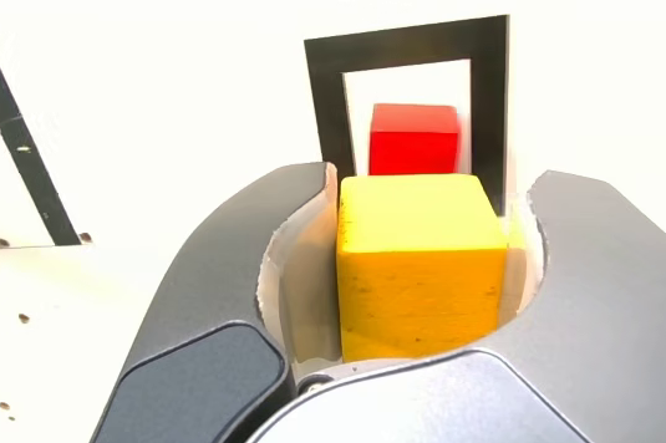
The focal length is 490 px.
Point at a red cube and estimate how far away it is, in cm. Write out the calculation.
Position in the image: (413, 137)
Endpoints: (370, 139), (459, 141)
Size in the image = sqrt((459 - 370)^2 + (141 - 139)^2) = 89 px
True size ≈ 3.9 cm
Depth = focal length * true size / size in the image = 490 * 3.9 / 89 = 21.5 cm
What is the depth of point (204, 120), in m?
0.266
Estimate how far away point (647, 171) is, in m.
0.248
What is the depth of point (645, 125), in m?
0.238
